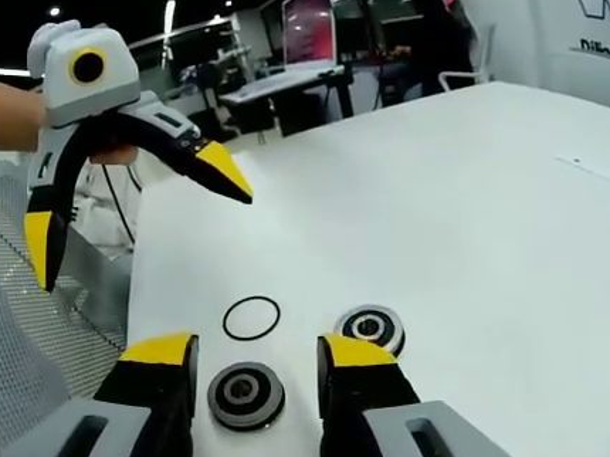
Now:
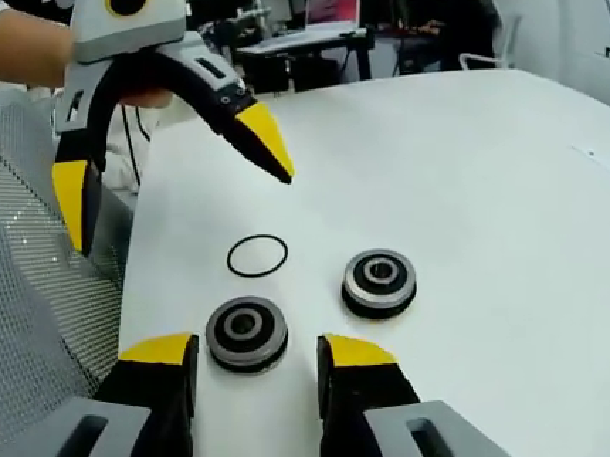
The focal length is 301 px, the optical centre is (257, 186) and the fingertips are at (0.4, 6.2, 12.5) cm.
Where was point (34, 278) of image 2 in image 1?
[43, 346]
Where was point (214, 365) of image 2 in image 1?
[218, 425]
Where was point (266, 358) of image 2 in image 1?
[265, 418]
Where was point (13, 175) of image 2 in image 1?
[10, 247]
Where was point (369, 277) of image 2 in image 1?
[357, 335]
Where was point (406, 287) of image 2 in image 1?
[394, 339]
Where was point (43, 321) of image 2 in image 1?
[53, 384]
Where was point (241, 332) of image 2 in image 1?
[240, 397]
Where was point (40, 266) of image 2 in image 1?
[46, 333]
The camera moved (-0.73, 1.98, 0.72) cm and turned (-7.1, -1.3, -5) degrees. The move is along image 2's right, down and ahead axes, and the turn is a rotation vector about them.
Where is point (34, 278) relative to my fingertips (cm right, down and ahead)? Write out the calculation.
Same point in image 1: (43, 346)
Lens distortion: too large to triangulate
Depth ≈ 15.3 cm
Right of the camera ≈ -14.8 cm
Down from the camera ≈ 6.1 cm
Offset = (right, down, depth) − fingertips = (-14.8, 6.1, 15.3) − (0.4, 6.2, 12.5) = (-15.2, -0.1, 2.8) cm
Between the fingers? no
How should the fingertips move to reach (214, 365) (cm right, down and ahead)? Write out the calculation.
Same point in image 1: (218, 425)
Lens distortion: too large to triangulate
Depth ≈ 14.0 cm
Right of the camera ≈ -2.3 cm
Down from the camera ≈ 9.6 cm
Offset = (right, down, depth) − fingertips = (-2.3, 9.6, 14.0) − (0.4, 6.2, 12.5) = (-2.7, 3.4, 1.5) cm
Between the fingers? no
